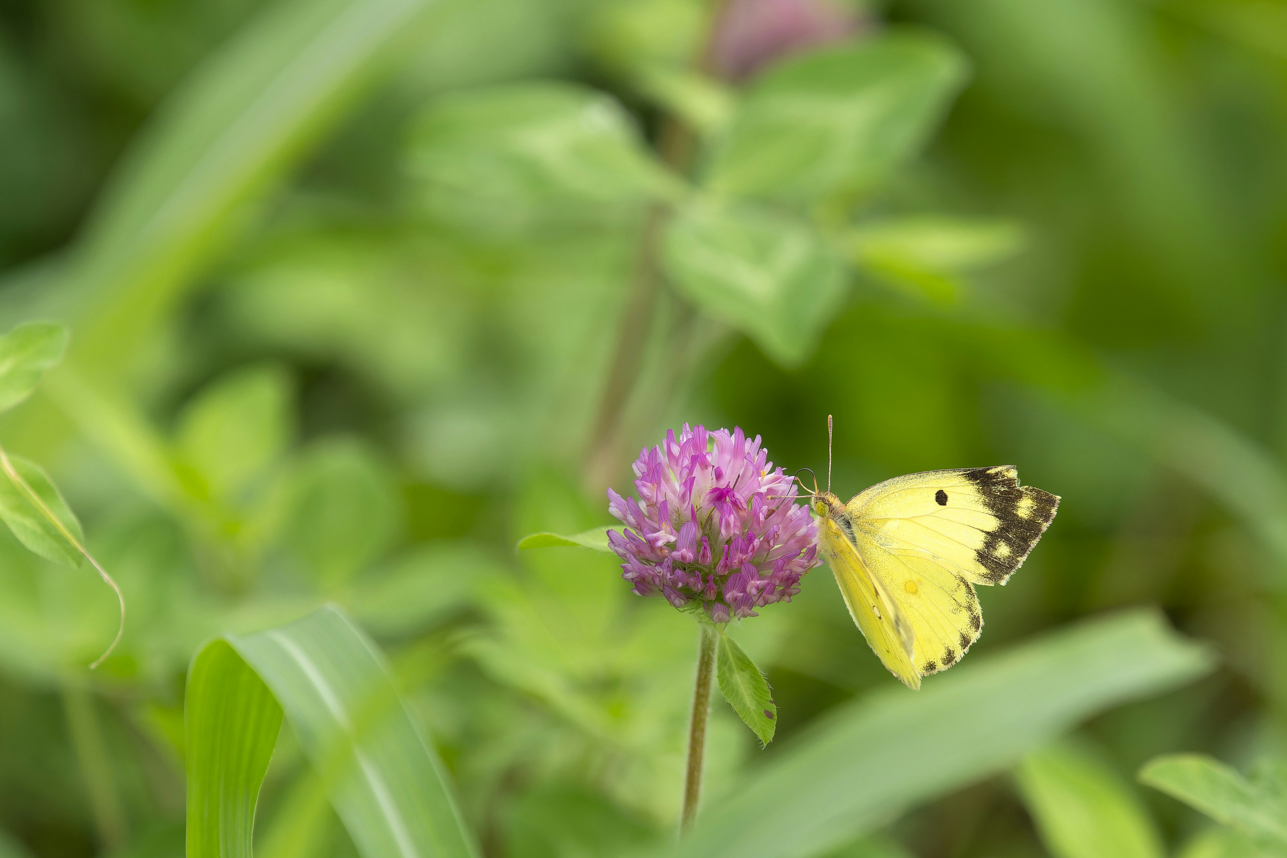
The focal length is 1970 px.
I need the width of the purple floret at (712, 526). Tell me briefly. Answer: I'd estimate 1.0 in.
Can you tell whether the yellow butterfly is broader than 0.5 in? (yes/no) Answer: yes
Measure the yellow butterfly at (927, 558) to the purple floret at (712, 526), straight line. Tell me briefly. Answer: Around 1.7 in.
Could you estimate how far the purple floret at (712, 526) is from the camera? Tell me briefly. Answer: I'd estimate 8.8 in.
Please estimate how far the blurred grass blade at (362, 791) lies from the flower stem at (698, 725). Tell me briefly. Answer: Close to 1.6 in.
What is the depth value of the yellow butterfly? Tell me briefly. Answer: The camera is 10.1 in from the yellow butterfly.
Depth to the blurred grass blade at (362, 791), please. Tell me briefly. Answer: 8.4 in from the camera.
